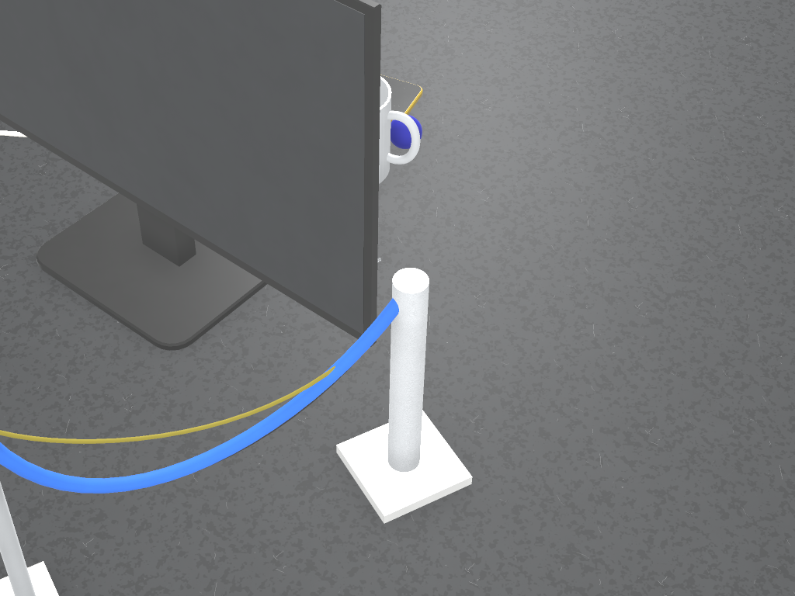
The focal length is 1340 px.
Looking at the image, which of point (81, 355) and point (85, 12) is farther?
point (81, 355)

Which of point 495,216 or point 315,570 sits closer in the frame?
point 315,570

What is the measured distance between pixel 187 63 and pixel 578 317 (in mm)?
482

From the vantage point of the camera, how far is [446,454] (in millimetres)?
1238

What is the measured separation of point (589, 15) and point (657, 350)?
60.1cm

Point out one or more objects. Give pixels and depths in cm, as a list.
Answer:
- monitor (206, 152): 123.5 cm

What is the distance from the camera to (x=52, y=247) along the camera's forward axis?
1.43 m

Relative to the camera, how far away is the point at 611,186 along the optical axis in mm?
1534

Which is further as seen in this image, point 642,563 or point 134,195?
point 134,195

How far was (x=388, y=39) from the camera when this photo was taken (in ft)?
5.68

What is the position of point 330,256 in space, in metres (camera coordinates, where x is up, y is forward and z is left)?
(0.037, 1.200, 0.060)

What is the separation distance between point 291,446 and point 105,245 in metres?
0.34

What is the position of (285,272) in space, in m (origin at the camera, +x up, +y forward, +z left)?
(0.024, 1.264, 0.105)

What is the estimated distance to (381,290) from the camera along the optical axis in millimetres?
1408

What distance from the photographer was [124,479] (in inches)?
41.26

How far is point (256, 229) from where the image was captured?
1254 mm

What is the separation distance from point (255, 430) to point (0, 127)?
0.68 m

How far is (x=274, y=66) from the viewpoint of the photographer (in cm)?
109.7
